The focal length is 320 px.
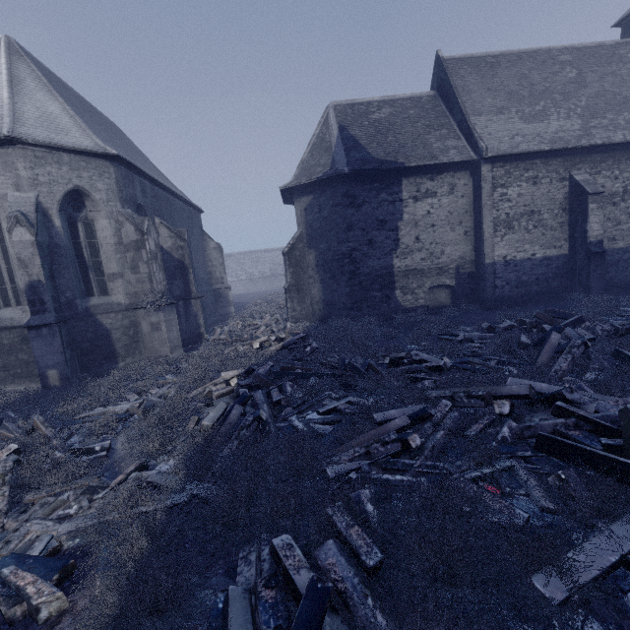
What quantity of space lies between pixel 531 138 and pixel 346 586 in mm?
18208

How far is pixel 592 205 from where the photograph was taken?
13.7 metres

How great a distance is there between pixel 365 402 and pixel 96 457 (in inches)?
192

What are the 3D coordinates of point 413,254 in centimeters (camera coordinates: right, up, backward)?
(477, 292, -1519)

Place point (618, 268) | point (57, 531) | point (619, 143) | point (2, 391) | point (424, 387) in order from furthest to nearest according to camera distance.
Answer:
point (618, 268) → point (619, 143) → point (2, 391) → point (424, 387) → point (57, 531)

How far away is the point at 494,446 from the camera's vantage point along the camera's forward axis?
14.1 feet

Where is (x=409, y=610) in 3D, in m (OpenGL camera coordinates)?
(0.71, -2.21, -2.36)

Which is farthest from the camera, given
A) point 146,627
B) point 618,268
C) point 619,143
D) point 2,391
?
point 618,268

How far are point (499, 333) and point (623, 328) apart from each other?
272 centimetres

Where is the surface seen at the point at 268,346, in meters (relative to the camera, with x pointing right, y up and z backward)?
(-1.69, -1.12, -11.36)

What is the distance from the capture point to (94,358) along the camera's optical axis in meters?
10.6

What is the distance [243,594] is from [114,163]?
13.4 metres

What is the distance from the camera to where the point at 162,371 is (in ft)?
32.6

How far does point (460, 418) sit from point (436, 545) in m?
2.22

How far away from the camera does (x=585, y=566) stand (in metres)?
2.59

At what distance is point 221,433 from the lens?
5.13 m

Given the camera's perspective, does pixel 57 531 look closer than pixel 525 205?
Yes

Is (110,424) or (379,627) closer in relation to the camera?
(379,627)

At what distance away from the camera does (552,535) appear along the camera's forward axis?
9.42 feet

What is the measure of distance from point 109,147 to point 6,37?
15.6 feet

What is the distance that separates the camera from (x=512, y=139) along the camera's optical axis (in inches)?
562

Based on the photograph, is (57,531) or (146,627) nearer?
(146,627)

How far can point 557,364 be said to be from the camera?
649cm
